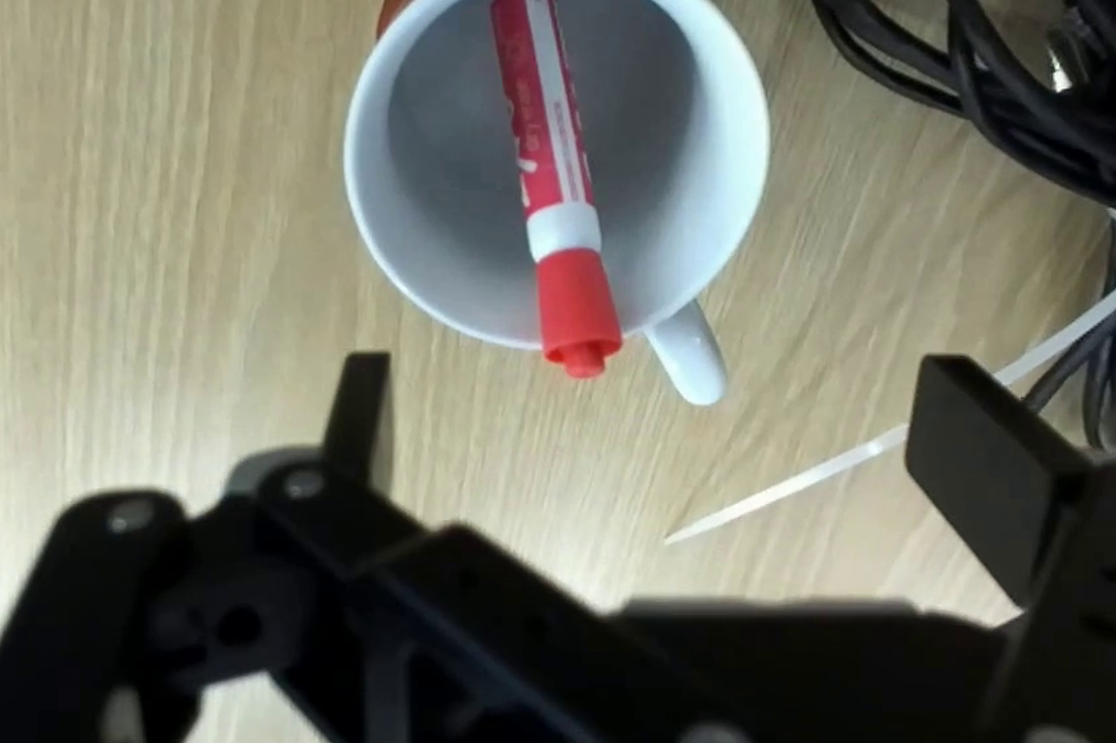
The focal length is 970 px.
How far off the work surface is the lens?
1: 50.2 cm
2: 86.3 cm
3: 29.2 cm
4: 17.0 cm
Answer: 3
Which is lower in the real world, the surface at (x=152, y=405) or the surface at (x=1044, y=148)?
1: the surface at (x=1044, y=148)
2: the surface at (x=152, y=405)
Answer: 2
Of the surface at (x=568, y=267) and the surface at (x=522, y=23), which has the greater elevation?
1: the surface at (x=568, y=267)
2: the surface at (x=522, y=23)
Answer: 1
